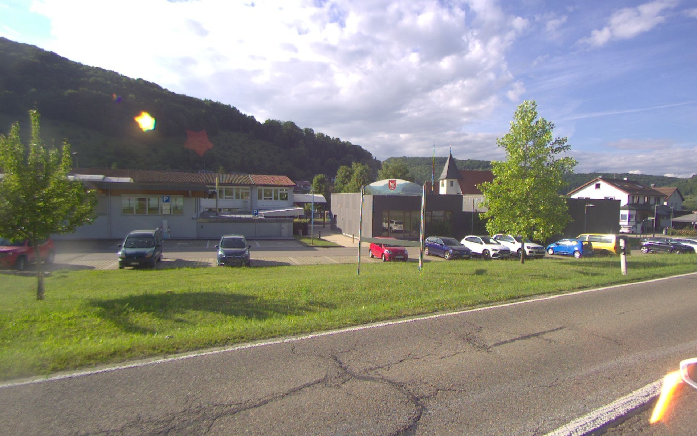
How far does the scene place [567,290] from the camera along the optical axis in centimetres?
798

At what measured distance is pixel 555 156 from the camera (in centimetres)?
1814

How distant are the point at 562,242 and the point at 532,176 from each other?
54.5 feet

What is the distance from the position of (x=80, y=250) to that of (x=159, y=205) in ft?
28.4

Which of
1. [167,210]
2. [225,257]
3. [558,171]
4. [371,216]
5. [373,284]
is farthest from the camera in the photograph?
[371,216]

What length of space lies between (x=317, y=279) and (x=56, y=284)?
9941 millimetres

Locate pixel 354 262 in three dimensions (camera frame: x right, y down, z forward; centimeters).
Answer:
(16, 222, 1949)

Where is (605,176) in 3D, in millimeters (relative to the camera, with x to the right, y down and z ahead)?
(51591, -8721, 72594)

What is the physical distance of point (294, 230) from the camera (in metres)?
44.3

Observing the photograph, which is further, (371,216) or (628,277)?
(371,216)

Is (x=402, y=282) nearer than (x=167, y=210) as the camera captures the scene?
Yes

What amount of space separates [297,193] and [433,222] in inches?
1089

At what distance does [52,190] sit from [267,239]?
23836 mm

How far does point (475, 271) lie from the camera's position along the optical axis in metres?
12.4

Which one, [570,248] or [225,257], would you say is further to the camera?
[570,248]

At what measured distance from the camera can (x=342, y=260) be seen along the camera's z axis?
70.4 ft

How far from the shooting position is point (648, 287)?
27.5 feet

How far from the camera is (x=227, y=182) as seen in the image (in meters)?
50.2

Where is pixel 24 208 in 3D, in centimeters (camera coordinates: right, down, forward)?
(-791, -28, 867)

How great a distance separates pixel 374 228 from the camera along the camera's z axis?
121 ft

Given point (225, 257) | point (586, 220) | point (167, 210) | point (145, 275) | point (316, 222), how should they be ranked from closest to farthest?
point (145, 275)
point (225, 257)
point (167, 210)
point (586, 220)
point (316, 222)

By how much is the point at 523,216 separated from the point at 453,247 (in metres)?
7.75

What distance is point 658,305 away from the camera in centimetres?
650
